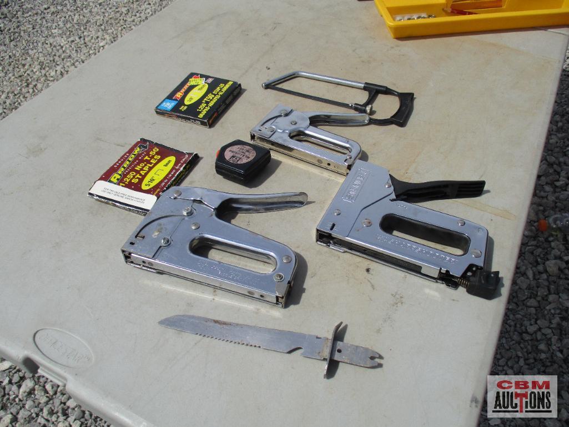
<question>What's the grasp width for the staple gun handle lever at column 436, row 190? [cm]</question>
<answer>1.9 cm.</answer>
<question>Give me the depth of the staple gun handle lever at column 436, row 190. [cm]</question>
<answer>76.7 cm.</answer>
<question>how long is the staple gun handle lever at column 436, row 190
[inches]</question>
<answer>3.7 in.</answer>
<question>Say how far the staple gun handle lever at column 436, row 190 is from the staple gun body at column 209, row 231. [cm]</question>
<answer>24.4 cm.</answer>
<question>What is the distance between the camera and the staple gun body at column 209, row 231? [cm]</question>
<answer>72.1 cm.</answer>
